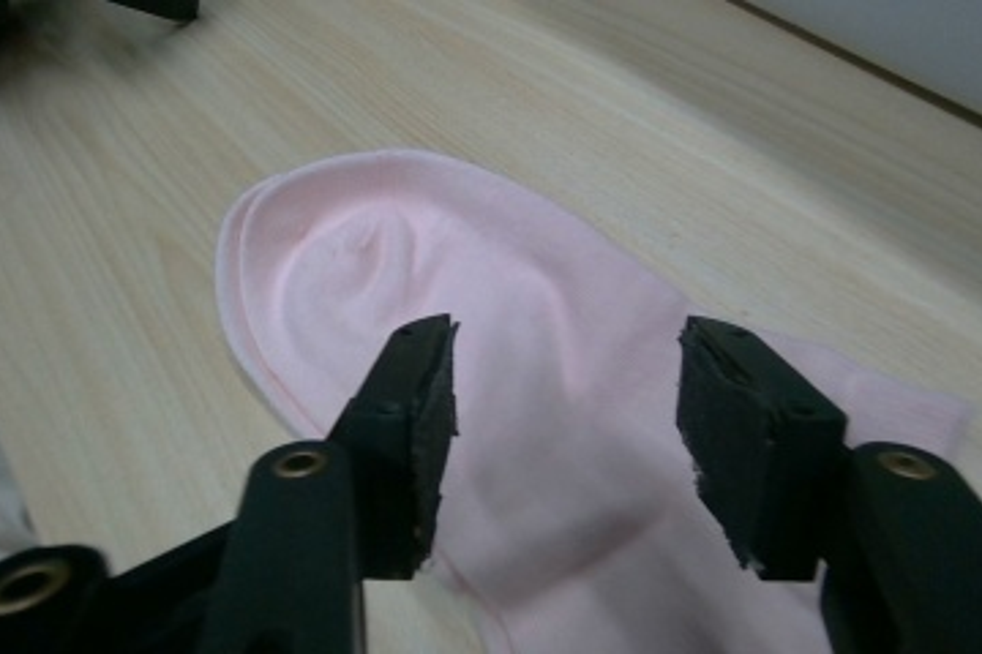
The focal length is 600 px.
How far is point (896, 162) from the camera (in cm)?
15.2
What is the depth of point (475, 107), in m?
0.189
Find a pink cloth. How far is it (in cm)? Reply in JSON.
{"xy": [380, 238], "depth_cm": 17.2}
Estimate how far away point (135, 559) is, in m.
0.141
